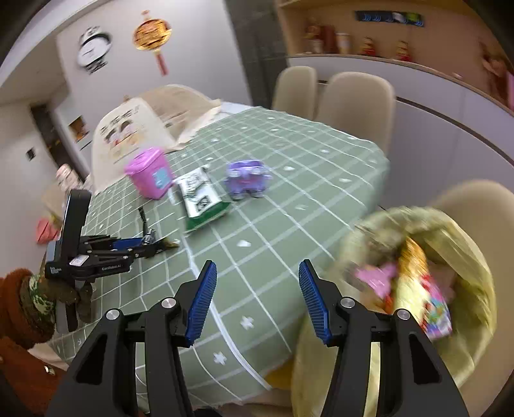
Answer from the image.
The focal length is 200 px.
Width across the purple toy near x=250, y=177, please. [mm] 76
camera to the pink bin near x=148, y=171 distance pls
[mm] 350
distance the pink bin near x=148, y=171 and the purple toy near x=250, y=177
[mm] 212
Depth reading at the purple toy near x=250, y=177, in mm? 315
